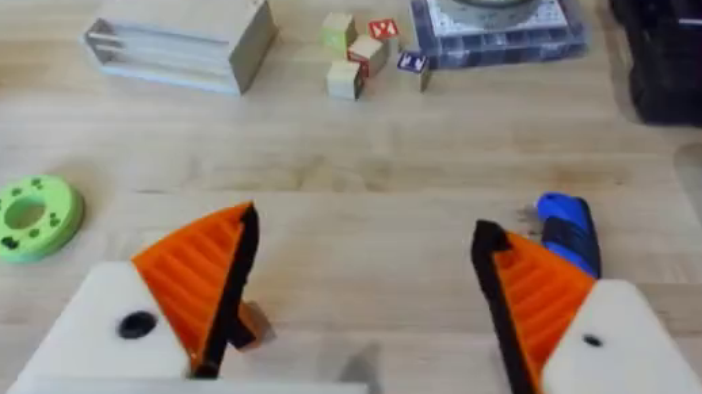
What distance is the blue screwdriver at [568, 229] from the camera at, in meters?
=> Approximately 0.409 meters.
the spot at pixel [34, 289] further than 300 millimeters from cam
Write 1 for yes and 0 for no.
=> 1
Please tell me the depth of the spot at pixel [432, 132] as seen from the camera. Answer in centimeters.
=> The camera is 51.6 centimeters from the spot at pixel [432, 132].
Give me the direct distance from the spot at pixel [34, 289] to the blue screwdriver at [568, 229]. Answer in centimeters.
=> Somewhere around 46.9 centimeters.
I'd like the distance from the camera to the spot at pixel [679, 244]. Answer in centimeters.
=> Roughly 43.5 centimeters from the viewpoint.
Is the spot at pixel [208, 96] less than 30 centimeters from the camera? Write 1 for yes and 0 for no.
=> 0
